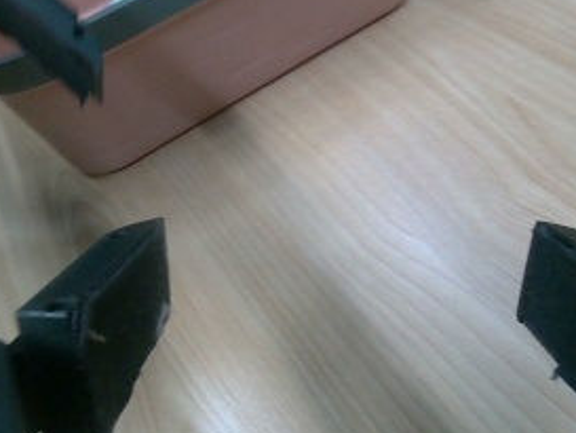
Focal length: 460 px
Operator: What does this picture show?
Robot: It shows a light wood-grain surface with dark gripper fingers at the edges and part of a pinkish-brown container with a dark rim at the top left.
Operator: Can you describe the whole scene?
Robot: A pale wood-grain surface fills most of the view, with a soft shine on it. A pinkish-brown container with a dark rim is partly visible at the top left, with a dark object over its edge. Dark gripper fingers reach in from the lower left and the right, and the surface between them is empty.
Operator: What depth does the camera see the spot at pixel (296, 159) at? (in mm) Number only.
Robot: 251
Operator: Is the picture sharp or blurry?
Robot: Somewhat blurry and grainy
